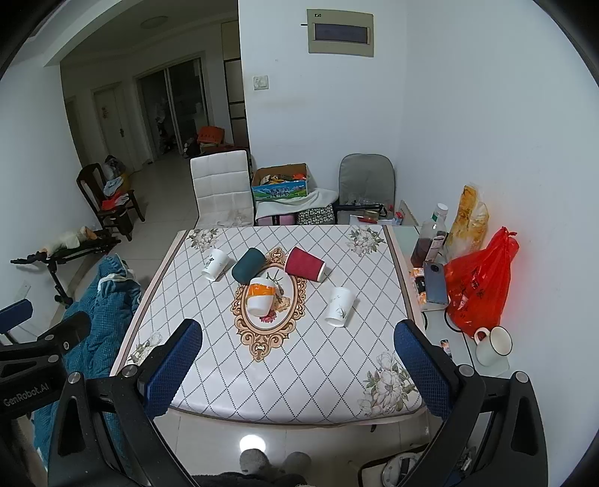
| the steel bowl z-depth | not in frame |
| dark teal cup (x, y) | (248, 265) |
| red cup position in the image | (304, 263) |
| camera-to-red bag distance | 0.472 metres |
